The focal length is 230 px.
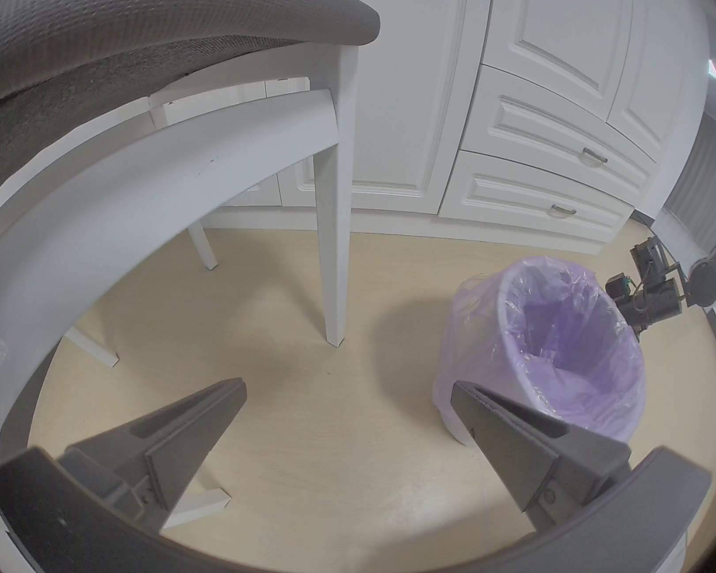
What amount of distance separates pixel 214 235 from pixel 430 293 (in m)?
0.610

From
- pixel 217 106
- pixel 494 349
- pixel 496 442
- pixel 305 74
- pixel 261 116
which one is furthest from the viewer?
pixel 217 106

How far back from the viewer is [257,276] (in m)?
0.506

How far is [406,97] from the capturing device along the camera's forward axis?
345mm

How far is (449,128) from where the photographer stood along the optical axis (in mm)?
388

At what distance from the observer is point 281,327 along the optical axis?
434mm

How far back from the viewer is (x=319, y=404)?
35.2 centimetres

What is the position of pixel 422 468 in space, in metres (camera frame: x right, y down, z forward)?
(0.104, 0.285, 0.297)

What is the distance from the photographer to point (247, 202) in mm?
523

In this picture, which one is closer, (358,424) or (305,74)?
(305,74)

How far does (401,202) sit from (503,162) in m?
0.265

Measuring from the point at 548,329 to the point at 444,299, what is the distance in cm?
24.1

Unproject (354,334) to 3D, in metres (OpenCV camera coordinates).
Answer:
(-0.006, 0.092, 0.439)

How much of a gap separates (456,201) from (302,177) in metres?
0.380

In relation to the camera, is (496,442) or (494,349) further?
(494,349)

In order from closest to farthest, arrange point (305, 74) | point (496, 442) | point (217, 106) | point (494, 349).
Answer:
1. point (496, 442)
2. point (305, 74)
3. point (494, 349)
4. point (217, 106)

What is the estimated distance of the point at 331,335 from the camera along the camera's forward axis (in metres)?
0.387

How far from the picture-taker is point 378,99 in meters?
0.350

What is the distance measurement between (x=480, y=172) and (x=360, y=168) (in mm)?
283

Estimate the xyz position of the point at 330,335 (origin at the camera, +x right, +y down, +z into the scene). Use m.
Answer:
(-0.048, 0.086, 0.394)

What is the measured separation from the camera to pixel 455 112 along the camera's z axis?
360mm

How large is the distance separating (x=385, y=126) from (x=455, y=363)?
43.3 centimetres

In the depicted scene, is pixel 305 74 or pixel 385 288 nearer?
pixel 305 74
